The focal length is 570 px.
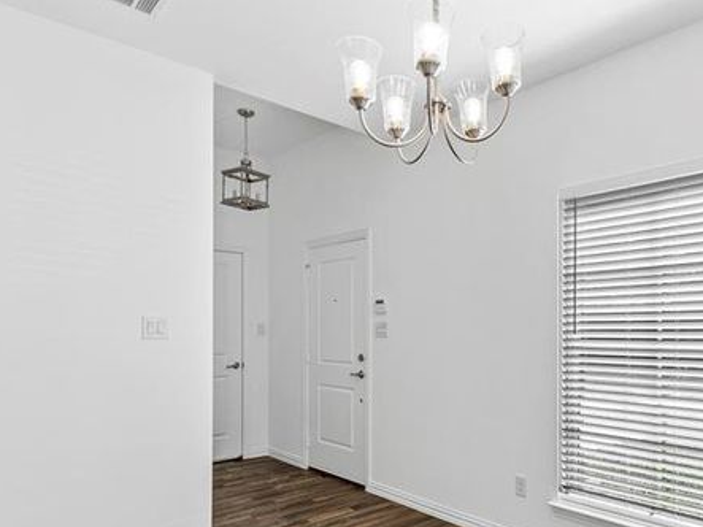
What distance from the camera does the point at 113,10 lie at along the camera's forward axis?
3.17m

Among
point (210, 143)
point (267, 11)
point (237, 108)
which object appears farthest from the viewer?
point (237, 108)

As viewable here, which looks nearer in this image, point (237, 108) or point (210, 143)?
point (210, 143)

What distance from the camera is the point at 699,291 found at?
2.41m

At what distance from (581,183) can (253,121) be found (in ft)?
10.0

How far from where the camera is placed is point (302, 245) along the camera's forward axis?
18.2ft

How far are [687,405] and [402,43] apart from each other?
237cm

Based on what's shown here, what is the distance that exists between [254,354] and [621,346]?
13.6ft

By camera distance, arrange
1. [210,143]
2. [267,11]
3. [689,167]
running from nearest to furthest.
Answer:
[689,167] < [267,11] < [210,143]

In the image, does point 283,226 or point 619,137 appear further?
point 283,226

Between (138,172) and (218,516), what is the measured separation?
2355 millimetres

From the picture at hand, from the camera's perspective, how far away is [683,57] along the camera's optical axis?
259cm

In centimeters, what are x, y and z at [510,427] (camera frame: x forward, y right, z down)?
(332, 99, 102)

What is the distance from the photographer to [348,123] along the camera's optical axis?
436cm

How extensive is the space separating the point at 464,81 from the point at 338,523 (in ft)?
9.84

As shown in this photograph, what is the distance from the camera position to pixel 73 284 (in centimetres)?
329

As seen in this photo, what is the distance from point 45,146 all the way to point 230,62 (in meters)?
1.04

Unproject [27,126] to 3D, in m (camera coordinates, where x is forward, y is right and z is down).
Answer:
(3.26, -1.48, -0.63)

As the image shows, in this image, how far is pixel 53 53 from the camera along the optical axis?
3352 mm

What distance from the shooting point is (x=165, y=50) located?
3.54 metres

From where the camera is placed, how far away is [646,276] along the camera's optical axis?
266cm

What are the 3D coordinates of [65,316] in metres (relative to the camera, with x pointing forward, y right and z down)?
(3.25, -1.36, 0.29)

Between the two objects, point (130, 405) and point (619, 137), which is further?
point (130, 405)
